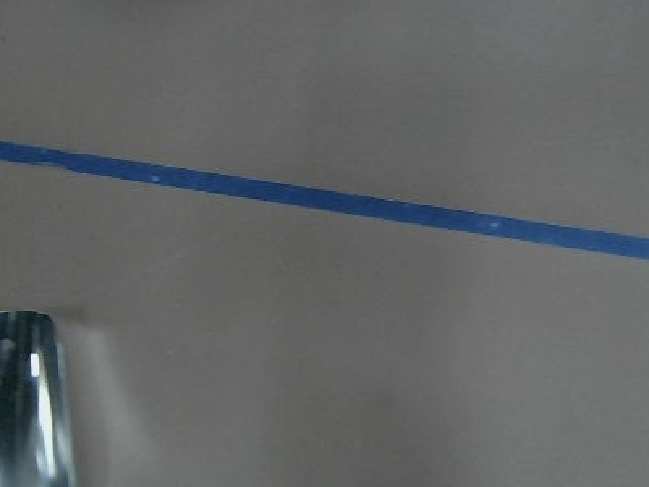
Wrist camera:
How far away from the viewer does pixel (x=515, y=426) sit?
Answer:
0.355 metres.
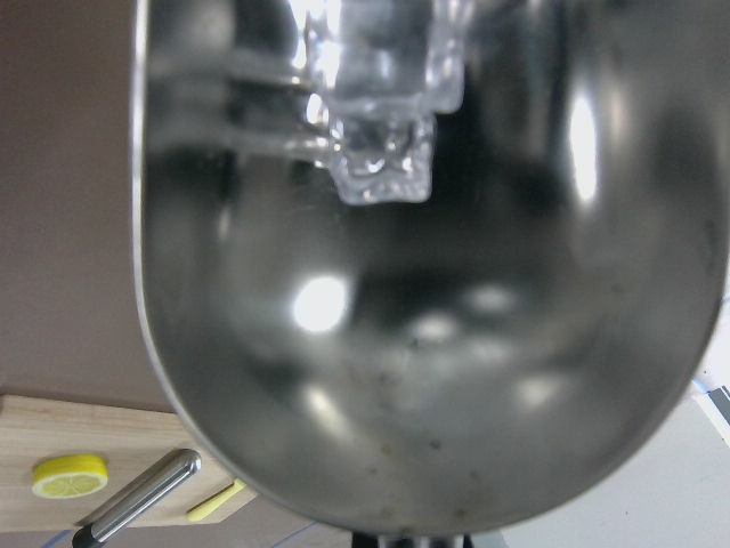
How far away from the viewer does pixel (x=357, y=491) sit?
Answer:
0.166 metres.
